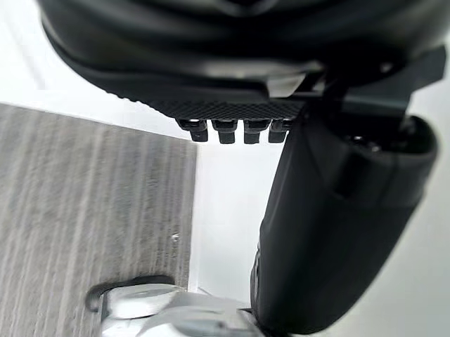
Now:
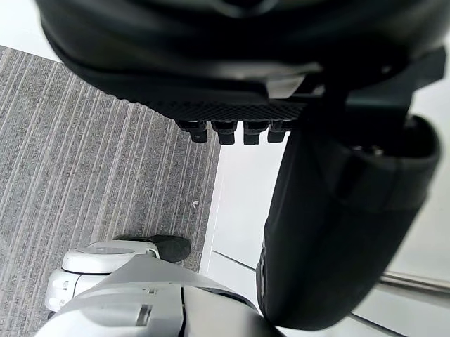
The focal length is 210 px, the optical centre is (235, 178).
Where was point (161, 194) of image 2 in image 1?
[137, 233]
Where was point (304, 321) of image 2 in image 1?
on the gripper
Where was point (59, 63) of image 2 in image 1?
[13, 108]
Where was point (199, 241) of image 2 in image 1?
[183, 276]
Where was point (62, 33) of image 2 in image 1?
on the gripper
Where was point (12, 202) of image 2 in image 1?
out of view
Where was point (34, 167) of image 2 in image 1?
out of view
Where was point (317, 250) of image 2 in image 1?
on the gripper
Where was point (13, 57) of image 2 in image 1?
out of view
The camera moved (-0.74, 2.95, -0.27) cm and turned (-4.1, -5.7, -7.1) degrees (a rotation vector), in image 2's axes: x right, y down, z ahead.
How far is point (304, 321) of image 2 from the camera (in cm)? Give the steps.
Same point in image 1: it moves with the camera, so can't triangulate
Estimated depth ≈ 6.5 cm
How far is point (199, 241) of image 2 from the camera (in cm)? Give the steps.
Same point in image 1: (183, 276)
Lens distortion: small
Corrected for the turn = (183, 276) rotated by (4.1, 5.7, 7.1) degrees = (196, 251)
Disparity in y = 251 - 241 = 10 px
Pixels from centre = 251 - 178 = 73 px
Depth = (focal length · move down - pixels from centre · move ahead) / disparity = (210 · 2.95 - 73 · (-0.27)) / 10 = (619.5 - (-19.71)) / 10 = 639.21 / 10 = 63.9 cm
